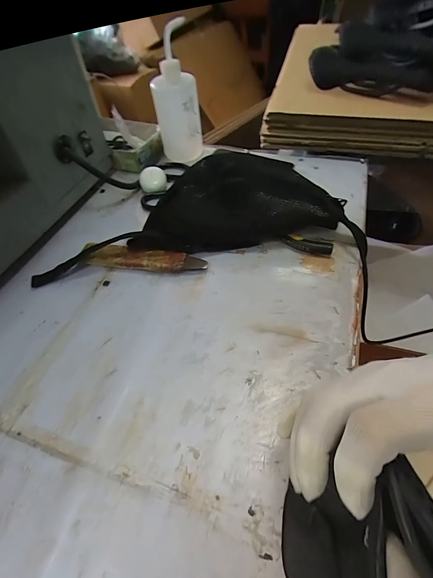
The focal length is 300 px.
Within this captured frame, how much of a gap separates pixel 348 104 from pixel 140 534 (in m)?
0.73

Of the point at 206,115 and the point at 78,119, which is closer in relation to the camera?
the point at 78,119

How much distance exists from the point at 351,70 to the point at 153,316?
58.6 cm

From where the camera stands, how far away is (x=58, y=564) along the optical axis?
0.763ft

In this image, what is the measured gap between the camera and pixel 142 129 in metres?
0.64

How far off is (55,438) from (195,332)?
0.17 m

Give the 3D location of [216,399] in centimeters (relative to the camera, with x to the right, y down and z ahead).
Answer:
(0.0, 11.1, 30.4)

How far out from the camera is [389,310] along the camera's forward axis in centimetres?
73.0

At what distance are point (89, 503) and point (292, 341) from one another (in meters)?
0.24

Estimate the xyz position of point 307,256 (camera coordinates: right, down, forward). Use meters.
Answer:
(0.126, -0.045, 0.415)

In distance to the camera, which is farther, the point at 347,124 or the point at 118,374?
the point at 347,124

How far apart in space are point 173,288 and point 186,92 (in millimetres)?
365

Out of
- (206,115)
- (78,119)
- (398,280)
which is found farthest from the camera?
(206,115)

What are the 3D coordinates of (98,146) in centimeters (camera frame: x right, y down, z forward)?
(-20.9, -25.3, 53.5)

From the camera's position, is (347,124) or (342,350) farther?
(347,124)

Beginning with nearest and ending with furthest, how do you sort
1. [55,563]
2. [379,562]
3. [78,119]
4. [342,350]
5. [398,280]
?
[379,562] → [55,563] → [342,350] → [78,119] → [398,280]

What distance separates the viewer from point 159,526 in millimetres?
243

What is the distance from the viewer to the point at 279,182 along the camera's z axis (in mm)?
413

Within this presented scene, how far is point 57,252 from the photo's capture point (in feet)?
1.51

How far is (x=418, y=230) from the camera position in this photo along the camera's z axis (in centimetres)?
89.1

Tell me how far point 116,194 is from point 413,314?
70.6 centimetres

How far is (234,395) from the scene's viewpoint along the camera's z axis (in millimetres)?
307

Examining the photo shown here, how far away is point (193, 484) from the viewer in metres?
0.26
